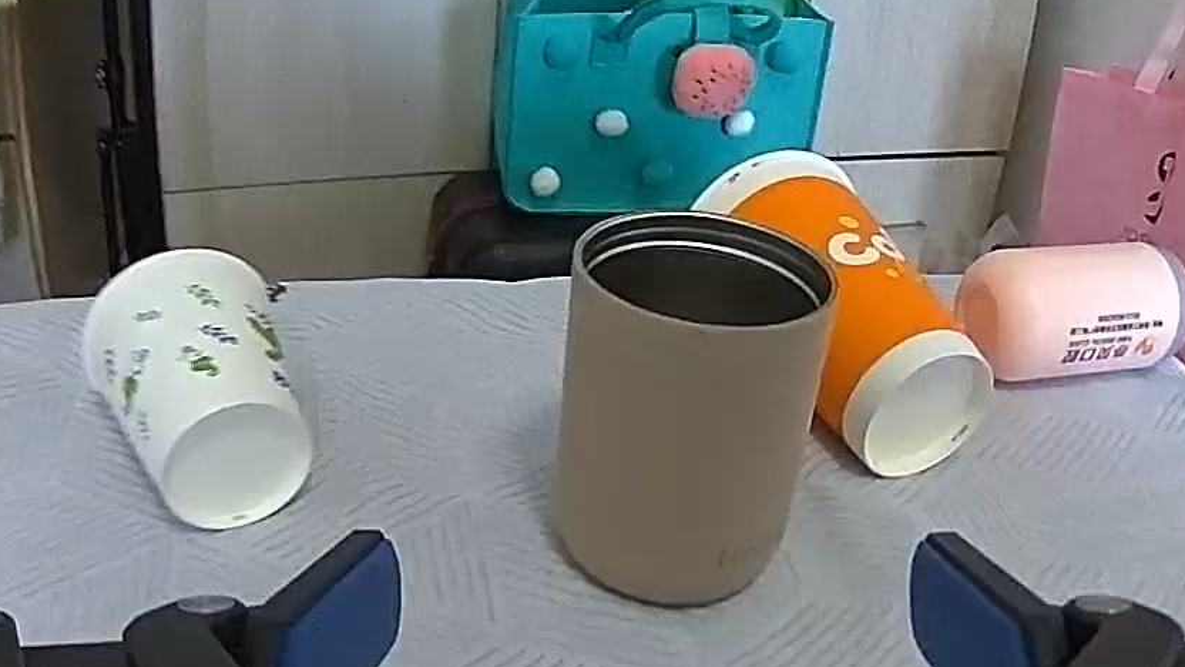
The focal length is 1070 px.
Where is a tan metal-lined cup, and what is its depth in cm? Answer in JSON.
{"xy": [685, 421], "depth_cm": 28.3}
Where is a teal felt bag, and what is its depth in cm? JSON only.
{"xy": [661, 93], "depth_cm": 91.7}
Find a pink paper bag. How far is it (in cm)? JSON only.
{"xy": [1167, 200], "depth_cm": 99.5}
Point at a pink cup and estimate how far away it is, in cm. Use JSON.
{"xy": [1081, 314], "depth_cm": 44.6}
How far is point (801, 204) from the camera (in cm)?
43.5
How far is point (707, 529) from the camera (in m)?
0.300
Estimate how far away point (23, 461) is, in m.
0.331
